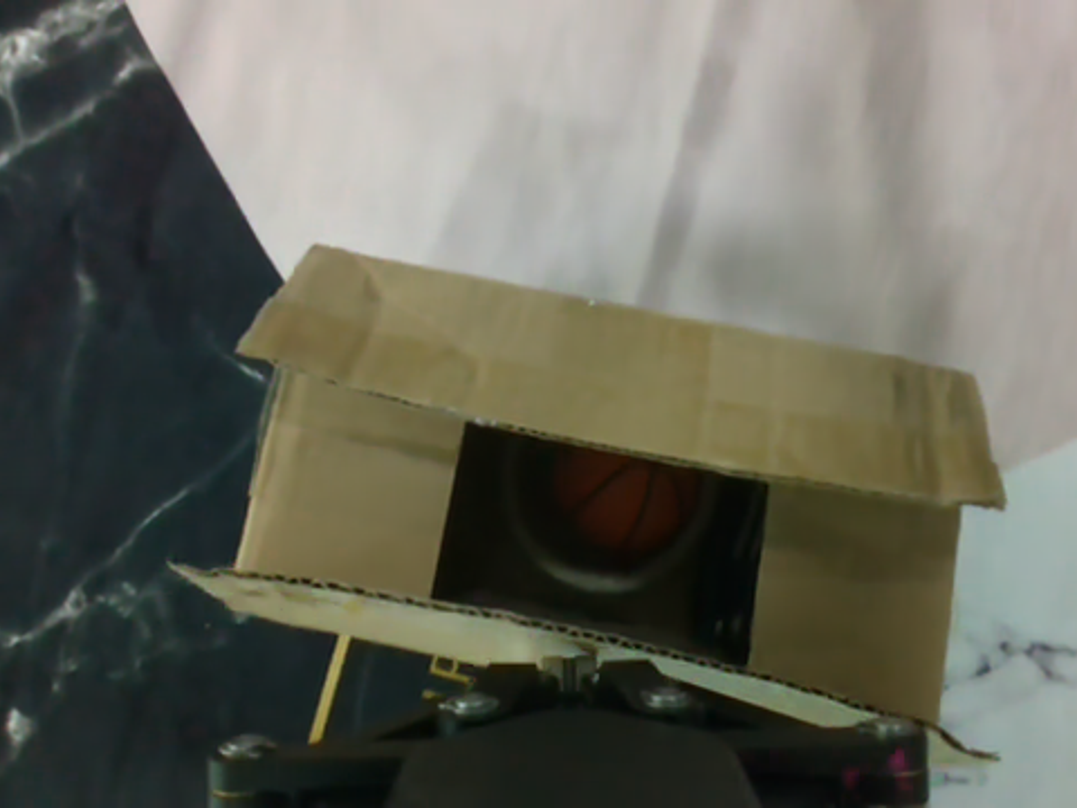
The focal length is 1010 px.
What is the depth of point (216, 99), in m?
0.450
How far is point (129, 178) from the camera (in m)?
0.449
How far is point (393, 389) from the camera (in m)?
0.275
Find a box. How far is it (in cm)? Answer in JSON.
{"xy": [438, 362], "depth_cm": 28.4}
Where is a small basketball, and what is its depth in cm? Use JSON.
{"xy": [622, 494], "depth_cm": 37.8}
